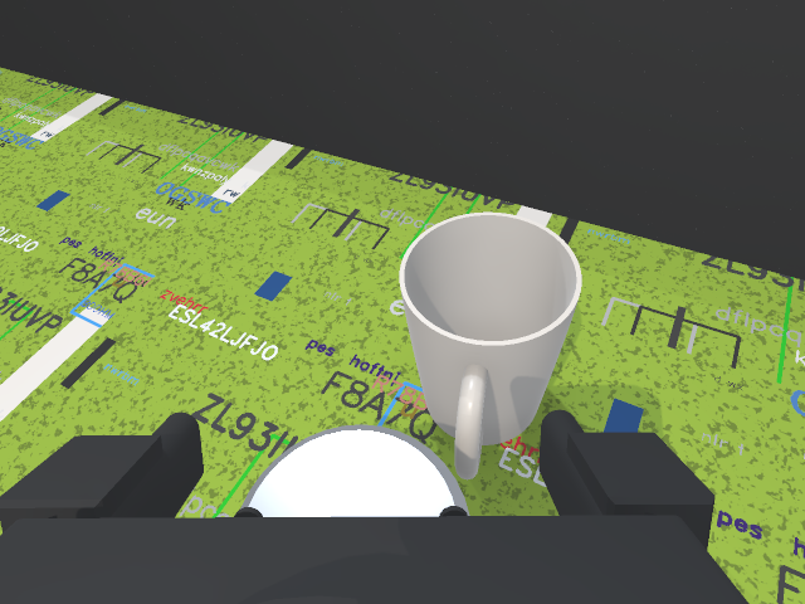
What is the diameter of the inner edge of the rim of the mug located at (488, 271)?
~7.3 cm

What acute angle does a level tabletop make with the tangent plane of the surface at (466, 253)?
~87 deg

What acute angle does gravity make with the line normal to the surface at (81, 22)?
~90 deg

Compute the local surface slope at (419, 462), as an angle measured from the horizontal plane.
~1 deg

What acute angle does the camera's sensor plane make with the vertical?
~50 deg

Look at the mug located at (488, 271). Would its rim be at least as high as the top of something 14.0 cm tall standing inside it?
no

